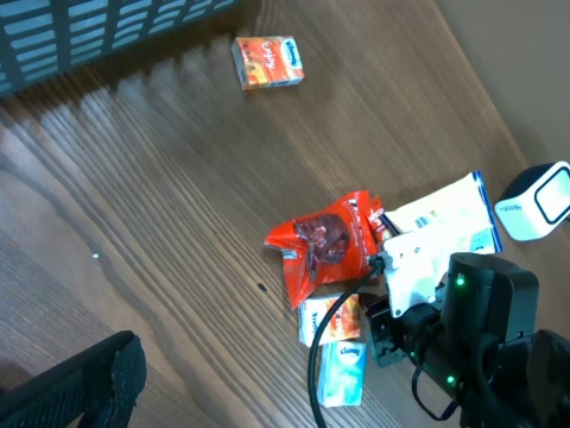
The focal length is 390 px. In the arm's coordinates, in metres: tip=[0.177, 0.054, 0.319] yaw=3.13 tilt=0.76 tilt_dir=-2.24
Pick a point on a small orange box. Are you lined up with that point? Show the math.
Small orange box: pixel (266, 55)
Going straight down, the gripper lands at: (165, 281)
Offset right in the image ≈ 0.088 m
Offset up in the image ≈ 0.252 m
Image right, in the arm's axes = (cos(yaw), sin(yaw)) = (cos(3.13), sin(3.13)) = (-1.000, 0.012)
Image up, in the arm's axes = (-sin(yaw), cos(yaw)) = (-0.012, -1.000)
Move = offset right * image right + offset up * image up = 0.088 * (-1.000, 0.012) + 0.252 * (-0.012, -1.000) = (-0.091, -0.251) m
Target = tip + move = (0.177, 0.054) + (-0.091, -0.251) = (0.086, -0.197) m
Distance to move = sqrt((-0.091)^2 + (-0.251)^2) = 0.267 m
Lined up (within 0.02 m)? 0.267 >= 0.02, so no
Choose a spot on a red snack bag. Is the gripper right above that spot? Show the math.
Red snack bag: pixel (324, 241)
Going straight down, the gripper lands at: (165, 281)
Offset right in the image ≈ 0.157 m
Offset up in the image ≈ 0.043 m
Image right, in the arm's axes = (cos(yaw), sin(yaw)) = (cos(3.13), sin(3.13)) = (-1.000, 0.012)
Image up, in the arm's axes = (-sin(yaw), cos(yaw)) = (-0.012, -1.000)
Move = offset right * image right + offset up * image up = 0.157 * (-1.000, 0.012) + 0.043 * (-0.012, -1.000) = (-0.158, -0.041) m
Target = tip + move = (0.177, 0.054) + (-0.158, -0.041) = (0.019, 0.013) m
Distance to move = sqrt((-0.158)^2 + (-0.041)^2) = 0.163 m
Lined up (within 0.02 m)? 0.163 >= 0.02, so no
